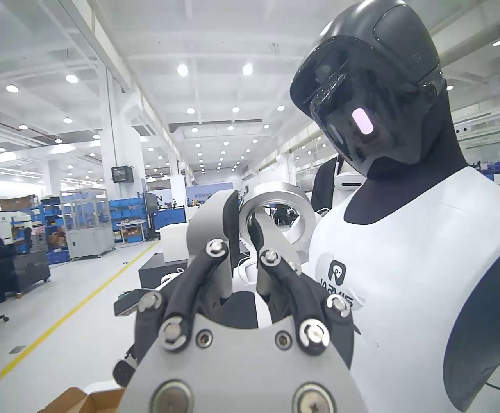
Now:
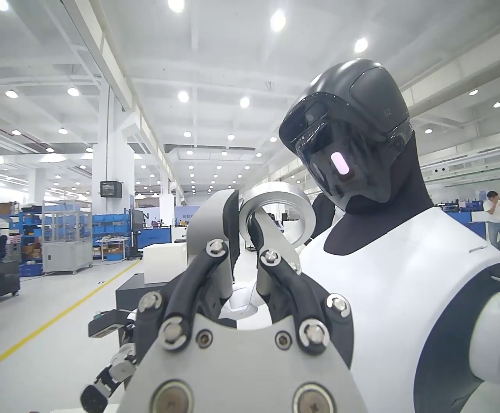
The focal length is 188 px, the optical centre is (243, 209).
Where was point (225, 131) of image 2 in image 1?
[230, 104]
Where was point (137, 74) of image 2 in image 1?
[133, 51]
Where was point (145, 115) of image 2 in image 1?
[146, 95]
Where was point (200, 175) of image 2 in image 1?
[208, 153]
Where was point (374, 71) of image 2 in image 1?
[399, 9]
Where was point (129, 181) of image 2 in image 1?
[139, 165]
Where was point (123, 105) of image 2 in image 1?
[123, 87]
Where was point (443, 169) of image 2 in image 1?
[464, 129]
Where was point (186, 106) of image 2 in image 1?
[187, 81]
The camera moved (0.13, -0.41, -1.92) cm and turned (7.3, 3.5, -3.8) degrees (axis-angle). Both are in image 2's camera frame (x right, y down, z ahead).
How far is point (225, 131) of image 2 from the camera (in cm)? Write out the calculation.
Same point in image 1: (230, 104)
Lens distortion: small
Without the rotation = (230, 104) rotated by (-7.3, -3.5, 3.8) degrees = (225, 132)
Disparity in y = 132 - 131 = 1 px, too small to triangulate
Depth ≈ 698.6 cm
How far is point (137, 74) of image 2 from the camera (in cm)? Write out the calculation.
Same point in image 1: (133, 51)
Lens distortion: too large to triangulate
Depth ≈ 453.9 cm
